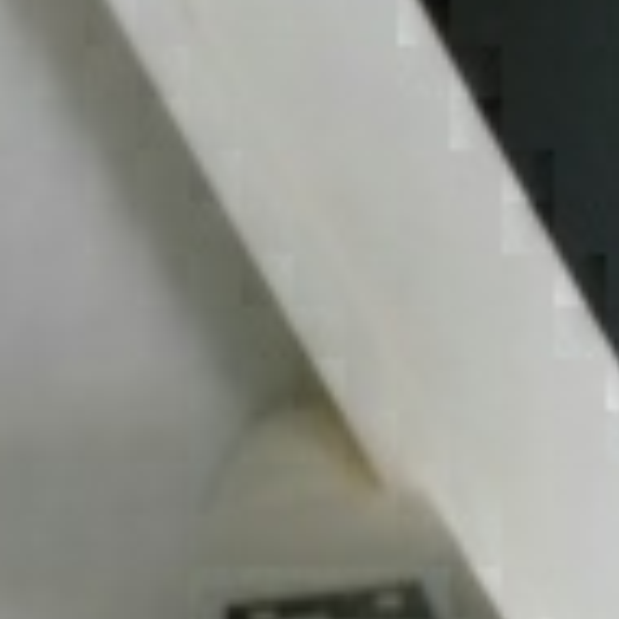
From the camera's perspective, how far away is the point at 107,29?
0.151 metres

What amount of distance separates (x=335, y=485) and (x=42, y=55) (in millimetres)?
62

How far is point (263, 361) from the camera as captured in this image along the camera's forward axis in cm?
15.4

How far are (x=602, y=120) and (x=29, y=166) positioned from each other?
8.4cm

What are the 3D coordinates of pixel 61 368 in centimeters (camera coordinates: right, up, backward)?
(-3.8, -0.5, -15.6)

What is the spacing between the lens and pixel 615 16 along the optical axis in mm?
149

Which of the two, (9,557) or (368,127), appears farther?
(9,557)

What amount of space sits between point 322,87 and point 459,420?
2.8 centimetres

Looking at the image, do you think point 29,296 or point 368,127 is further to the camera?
point 29,296

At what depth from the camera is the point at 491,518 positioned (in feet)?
0.420

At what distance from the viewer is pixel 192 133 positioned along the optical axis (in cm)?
12.6

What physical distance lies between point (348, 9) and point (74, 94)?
49mm

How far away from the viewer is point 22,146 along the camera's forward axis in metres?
0.153

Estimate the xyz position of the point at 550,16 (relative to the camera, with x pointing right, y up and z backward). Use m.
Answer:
(0.035, 0.024, -0.150)

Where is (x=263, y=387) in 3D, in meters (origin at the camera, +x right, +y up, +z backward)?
(-0.007, -0.007, -0.154)

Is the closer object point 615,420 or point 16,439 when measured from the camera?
point 615,420

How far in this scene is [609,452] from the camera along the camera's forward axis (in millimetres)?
126

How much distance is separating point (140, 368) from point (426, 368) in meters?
0.049

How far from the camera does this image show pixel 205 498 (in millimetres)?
156

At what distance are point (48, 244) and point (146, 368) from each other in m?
0.018

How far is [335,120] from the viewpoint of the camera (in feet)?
0.407
